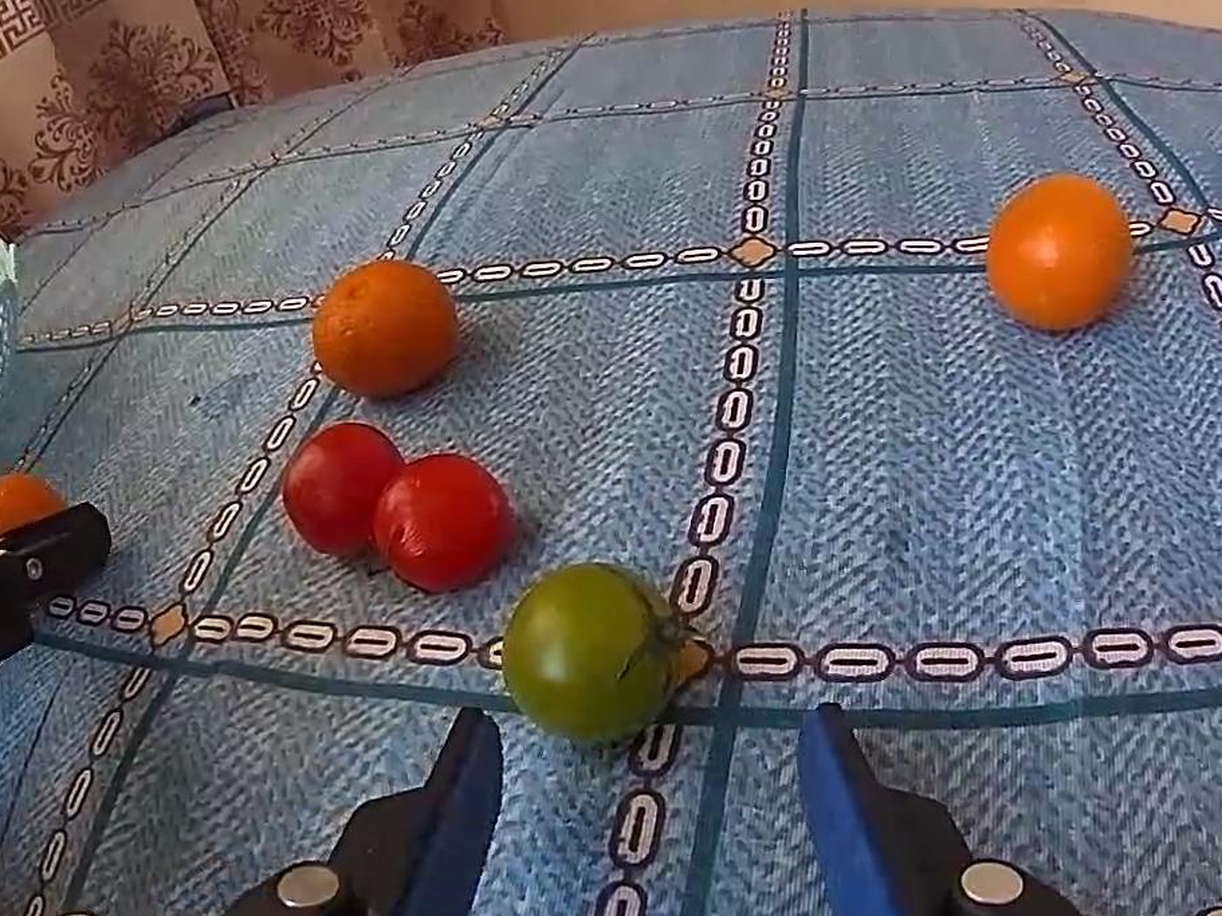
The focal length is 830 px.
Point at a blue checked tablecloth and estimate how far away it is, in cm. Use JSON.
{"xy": [1060, 838], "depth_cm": 10.9}
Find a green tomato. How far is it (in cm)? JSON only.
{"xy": [592, 653], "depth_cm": 12.5}
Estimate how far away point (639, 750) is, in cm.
13.6
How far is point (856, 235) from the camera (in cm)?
22.3
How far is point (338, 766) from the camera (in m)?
0.143
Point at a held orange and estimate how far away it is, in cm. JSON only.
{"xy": [7, 504], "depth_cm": 17.4}
